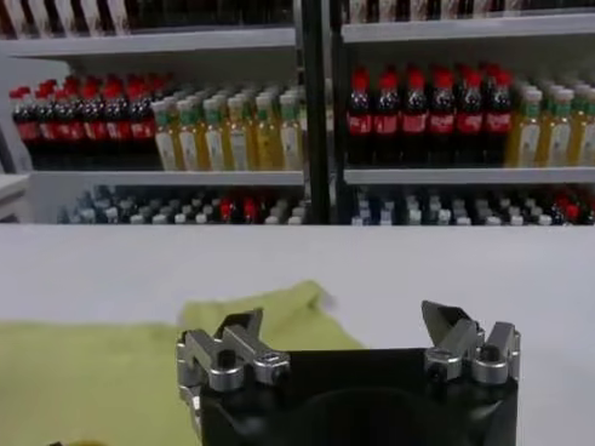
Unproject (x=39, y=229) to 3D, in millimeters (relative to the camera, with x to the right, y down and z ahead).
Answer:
(-418, 11, 692)

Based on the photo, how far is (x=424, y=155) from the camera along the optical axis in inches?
41.31

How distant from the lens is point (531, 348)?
350mm

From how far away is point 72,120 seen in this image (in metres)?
1.197

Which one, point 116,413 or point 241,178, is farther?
point 241,178

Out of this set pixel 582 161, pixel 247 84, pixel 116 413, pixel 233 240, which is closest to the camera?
pixel 116 413

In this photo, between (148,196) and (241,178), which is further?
(148,196)

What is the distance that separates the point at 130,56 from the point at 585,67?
1.450m

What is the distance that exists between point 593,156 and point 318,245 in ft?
2.755

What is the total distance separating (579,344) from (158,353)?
1.305ft

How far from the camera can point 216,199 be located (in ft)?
4.484

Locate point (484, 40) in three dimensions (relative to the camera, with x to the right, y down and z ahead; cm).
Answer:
(55.4, -54.1, 114.6)

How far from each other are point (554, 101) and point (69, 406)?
1.094 meters

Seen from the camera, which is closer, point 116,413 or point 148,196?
point 116,413

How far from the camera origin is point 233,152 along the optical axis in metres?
1.140

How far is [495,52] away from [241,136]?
799 mm

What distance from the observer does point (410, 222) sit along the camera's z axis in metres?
1.101

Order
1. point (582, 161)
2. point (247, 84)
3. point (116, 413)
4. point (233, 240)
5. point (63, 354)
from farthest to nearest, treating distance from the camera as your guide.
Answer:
1. point (247, 84)
2. point (582, 161)
3. point (233, 240)
4. point (63, 354)
5. point (116, 413)

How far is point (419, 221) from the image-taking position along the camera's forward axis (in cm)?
111.1

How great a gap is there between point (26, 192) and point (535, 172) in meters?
1.258

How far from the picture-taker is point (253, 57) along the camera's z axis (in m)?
1.316

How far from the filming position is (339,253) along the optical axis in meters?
0.538

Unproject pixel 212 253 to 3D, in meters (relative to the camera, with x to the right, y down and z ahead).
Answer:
(-0.116, 0.043, 0.568)
